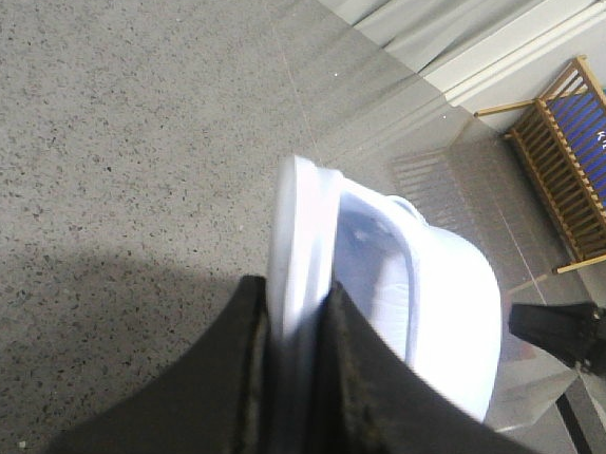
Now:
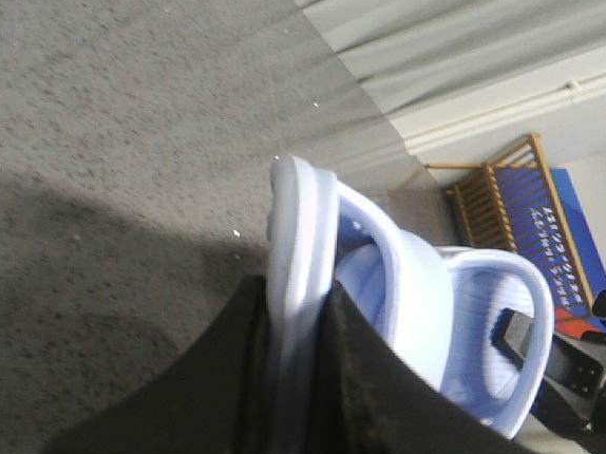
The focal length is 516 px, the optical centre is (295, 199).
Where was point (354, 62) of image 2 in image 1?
[372, 29]
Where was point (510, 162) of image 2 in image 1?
[560, 91]
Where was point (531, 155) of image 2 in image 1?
[580, 79]
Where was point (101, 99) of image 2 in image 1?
[142, 102]
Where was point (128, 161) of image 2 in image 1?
[172, 146]
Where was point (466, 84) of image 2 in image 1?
[491, 24]
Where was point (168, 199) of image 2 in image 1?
[211, 171]
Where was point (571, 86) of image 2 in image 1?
out of view
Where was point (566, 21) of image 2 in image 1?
out of view
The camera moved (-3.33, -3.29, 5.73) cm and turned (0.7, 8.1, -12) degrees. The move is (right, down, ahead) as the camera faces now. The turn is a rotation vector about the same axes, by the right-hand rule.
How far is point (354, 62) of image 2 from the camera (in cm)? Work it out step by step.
Same point in image 1: (372, 29)
Lens distortion: small
With the camera's turn undone = (372, 29) rotated by (-0.7, -8.1, 12) degrees = (331, 50)
Disparity in x = 331 - 354 = -23 px
Pixels from centre = 331 - 295 = 36 px
Depth = (focal length * move right - pixels from centre * move ahead) / disparity = (516 * (-3.33) - 36 * 5.73) / (-23) = (-1718.28 - 206.28) / (-23) = -1924.56 / (-23) = 83.7 cm
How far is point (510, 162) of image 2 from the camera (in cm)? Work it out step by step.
Same point in image 1: (560, 91)
Lens distortion: small
With the camera's turn undone = (560, 91) rotated by (-0.7, -8.1, 12) degrees = (488, 150)
Disparity in x = 488 - 510 = -22 px
Pixels from centre = 488 - 295 = 193 px
Depth = (focal length * move right - pixels from centre * move ahead) / disparity = (516 * (-3.33) - 193 * 5.73) / (-22) = (-1718.28 - 1105.89) / (-22) = -2824.17 / (-22) = 128.4 cm
